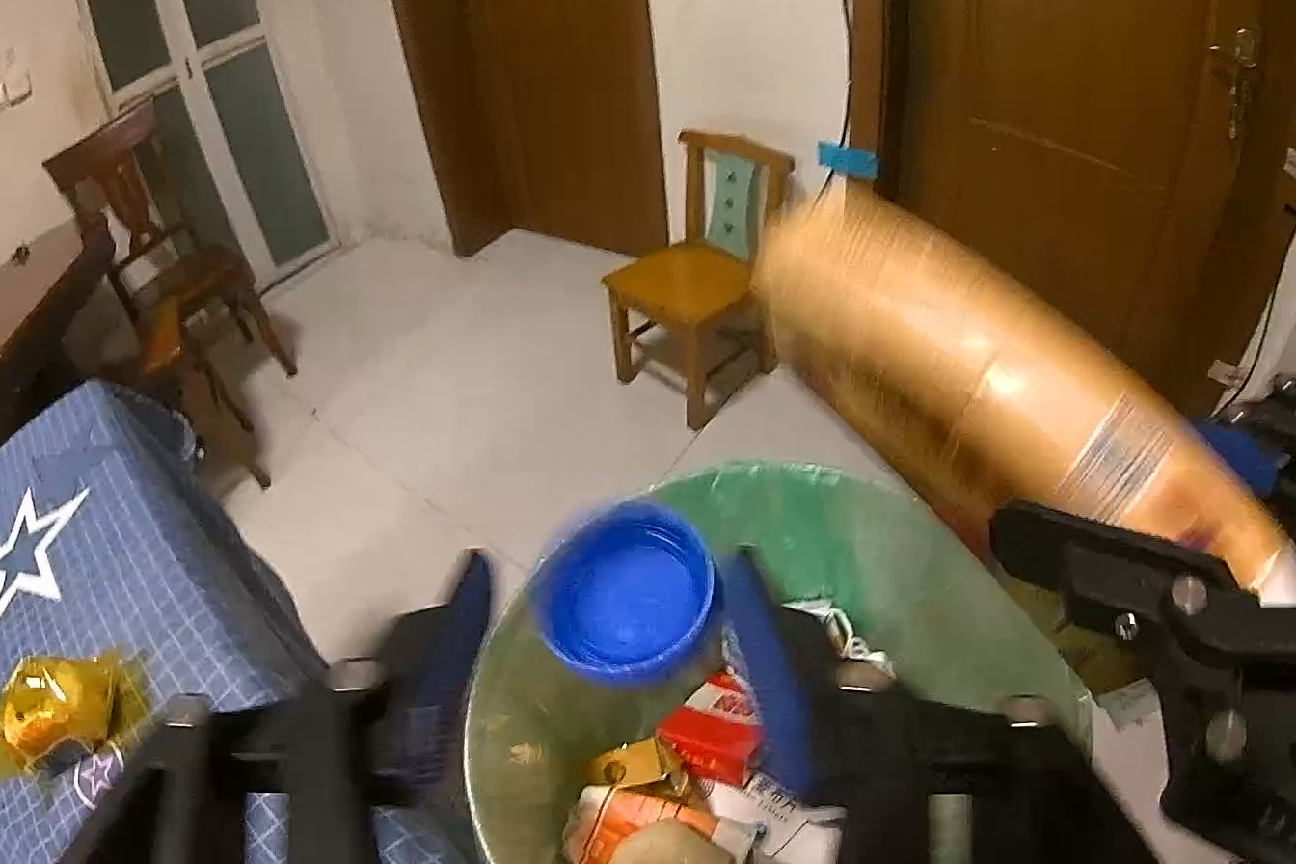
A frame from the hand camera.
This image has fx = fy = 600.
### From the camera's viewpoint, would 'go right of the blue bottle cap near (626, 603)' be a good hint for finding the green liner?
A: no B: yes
B

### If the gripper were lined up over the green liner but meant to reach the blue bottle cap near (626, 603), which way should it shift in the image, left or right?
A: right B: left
B

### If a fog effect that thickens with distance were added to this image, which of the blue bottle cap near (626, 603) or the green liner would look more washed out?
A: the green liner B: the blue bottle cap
A

